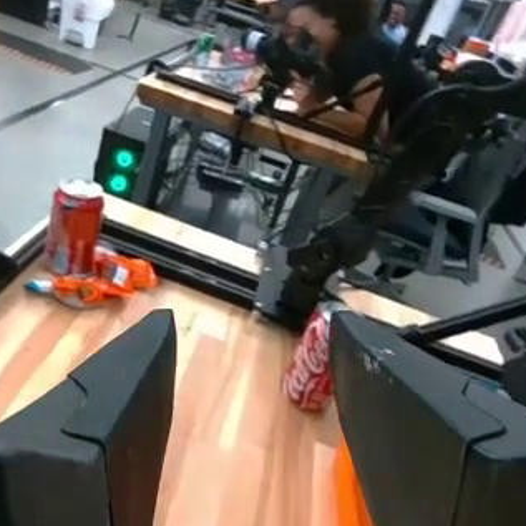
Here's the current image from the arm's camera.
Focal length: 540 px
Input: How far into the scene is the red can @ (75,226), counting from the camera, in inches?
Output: The red can @ (75,226) sits about 26.9 inches away.
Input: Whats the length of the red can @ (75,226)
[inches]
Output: Best guess, 4.9 inches.
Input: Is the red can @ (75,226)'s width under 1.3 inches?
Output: Nope.
